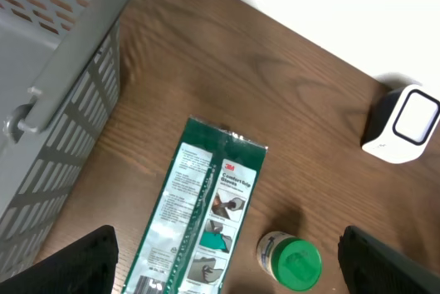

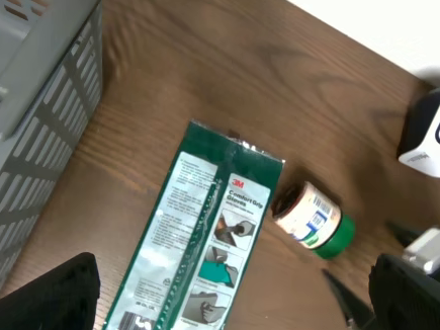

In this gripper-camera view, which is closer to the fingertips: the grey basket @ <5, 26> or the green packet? The green packet
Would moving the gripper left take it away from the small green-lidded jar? Yes
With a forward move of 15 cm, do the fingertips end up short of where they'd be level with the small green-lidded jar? Yes
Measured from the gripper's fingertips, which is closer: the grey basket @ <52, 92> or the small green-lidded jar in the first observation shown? The grey basket
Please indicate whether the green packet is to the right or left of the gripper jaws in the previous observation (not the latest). Left
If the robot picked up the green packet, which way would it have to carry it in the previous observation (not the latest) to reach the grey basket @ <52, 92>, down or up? Up
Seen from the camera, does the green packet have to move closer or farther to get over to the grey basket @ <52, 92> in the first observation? Closer
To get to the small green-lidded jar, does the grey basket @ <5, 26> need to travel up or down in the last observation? Down
